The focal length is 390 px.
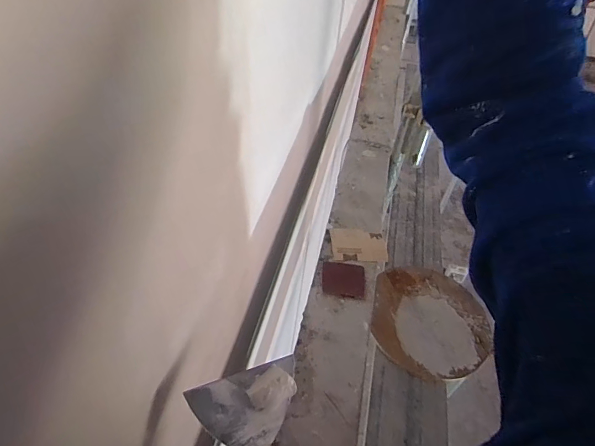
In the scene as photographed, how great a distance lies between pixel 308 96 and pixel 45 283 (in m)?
0.914

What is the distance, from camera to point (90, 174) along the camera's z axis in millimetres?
263

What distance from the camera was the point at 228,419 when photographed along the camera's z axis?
0.451 meters

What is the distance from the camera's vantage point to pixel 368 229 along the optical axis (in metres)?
1.074

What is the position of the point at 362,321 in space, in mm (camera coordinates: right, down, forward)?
(140, 211, 835)

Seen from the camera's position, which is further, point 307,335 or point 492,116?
point 307,335

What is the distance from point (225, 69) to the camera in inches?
17.05

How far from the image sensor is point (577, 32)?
8.48 inches

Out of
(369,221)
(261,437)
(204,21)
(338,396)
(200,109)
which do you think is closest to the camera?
(204,21)

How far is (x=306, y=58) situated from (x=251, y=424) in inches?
33.67

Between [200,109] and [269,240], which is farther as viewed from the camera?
[269,240]

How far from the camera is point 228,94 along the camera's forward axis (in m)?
0.459

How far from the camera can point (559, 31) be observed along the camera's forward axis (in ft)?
0.703

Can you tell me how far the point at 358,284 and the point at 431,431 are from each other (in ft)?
2.753

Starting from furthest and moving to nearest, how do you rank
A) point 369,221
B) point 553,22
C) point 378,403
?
point 378,403, point 369,221, point 553,22

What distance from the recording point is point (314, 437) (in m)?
0.686

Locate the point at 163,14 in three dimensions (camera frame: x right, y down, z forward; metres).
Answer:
(-0.099, -0.155, 0.289)

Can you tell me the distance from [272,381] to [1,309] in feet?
1.044

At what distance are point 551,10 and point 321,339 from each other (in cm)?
70.0

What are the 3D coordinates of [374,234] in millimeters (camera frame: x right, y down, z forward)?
(203, 32, 1031)

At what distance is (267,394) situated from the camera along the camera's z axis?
466 millimetres

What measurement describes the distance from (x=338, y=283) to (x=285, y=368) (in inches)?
15.86

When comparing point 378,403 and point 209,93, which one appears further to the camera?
point 378,403
